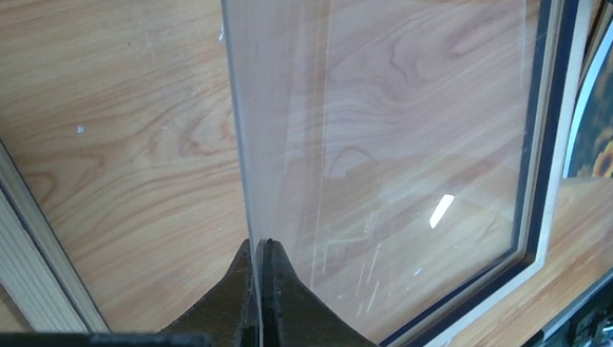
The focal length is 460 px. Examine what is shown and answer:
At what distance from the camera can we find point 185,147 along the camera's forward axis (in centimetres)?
18.6

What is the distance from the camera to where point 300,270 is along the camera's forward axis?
0.256m

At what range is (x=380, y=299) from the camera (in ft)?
1.017

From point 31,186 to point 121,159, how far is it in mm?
33

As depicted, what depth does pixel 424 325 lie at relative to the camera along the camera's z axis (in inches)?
13.64

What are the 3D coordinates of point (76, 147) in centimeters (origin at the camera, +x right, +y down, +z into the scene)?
(-8.4, -1.0, 16.0)

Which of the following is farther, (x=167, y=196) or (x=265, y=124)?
(x=265, y=124)

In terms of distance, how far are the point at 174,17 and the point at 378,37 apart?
103 millimetres

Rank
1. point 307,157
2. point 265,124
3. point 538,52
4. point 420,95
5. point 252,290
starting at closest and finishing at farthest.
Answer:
point 252,290 → point 265,124 → point 307,157 → point 420,95 → point 538,52

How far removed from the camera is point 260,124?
0.681 ft

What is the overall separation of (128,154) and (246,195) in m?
0.056

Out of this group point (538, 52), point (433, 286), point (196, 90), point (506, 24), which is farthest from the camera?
point (433, 286)

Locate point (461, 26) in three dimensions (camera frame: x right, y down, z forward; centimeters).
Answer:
(8.3, -7.9, 25.8)

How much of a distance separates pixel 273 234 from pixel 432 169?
114 mm

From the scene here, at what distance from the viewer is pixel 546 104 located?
1.058 ft

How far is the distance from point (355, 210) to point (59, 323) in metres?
0.161

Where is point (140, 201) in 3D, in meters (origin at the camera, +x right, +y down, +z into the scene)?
(-0.068, 0.012, 0.182)

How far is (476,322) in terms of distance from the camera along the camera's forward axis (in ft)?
1.344

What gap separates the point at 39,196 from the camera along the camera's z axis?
158 mm

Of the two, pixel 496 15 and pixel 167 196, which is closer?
pixel 167 196

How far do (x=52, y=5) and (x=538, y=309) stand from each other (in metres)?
0.507

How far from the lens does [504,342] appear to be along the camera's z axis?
0.467 metres

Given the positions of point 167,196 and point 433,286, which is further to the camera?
point 433,286
